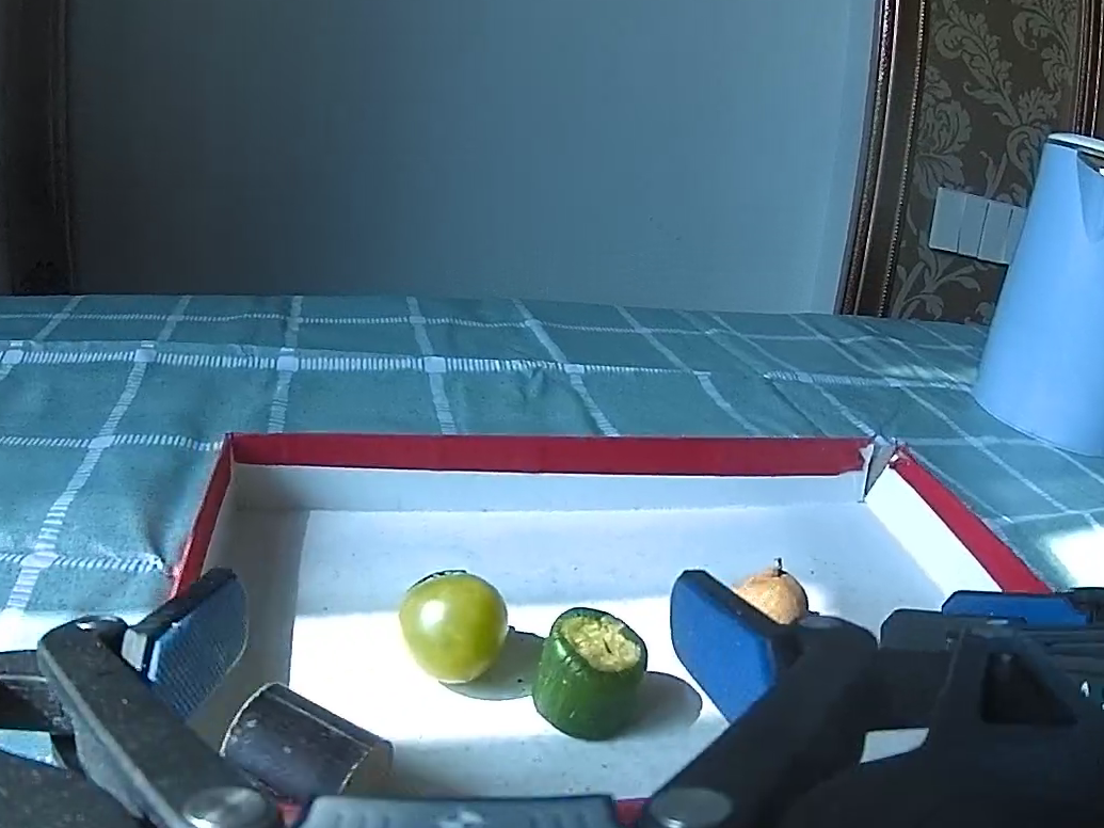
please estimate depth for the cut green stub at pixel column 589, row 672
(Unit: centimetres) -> 21.8
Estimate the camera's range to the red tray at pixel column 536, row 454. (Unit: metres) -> 0.342
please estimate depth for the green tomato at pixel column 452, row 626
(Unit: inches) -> 9.2
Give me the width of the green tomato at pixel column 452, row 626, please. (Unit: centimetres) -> 3.5
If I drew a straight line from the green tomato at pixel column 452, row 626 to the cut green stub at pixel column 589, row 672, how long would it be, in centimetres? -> 4.4
